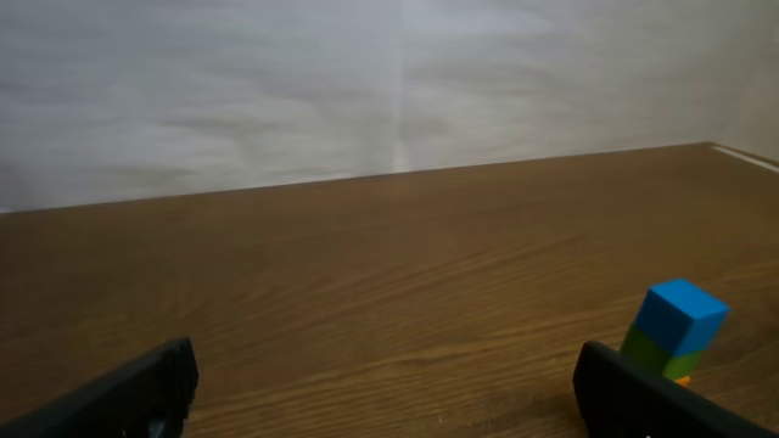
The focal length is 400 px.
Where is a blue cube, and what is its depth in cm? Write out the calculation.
Pixel: (682, 314)
Edge pixels: (661, 348), (697, 287)
Size in the image = √((697 - 661)² + (348 - 287)²) = 71 px
True size ≈ 3.9 cm
Depth = focal length · true size / size in the image = 400 · 3.9 / 71 = 22.0 cm
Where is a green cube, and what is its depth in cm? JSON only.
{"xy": [655, 353], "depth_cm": 22.0}
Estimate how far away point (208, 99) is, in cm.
54.7
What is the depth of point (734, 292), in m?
0.421
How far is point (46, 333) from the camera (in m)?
0.342
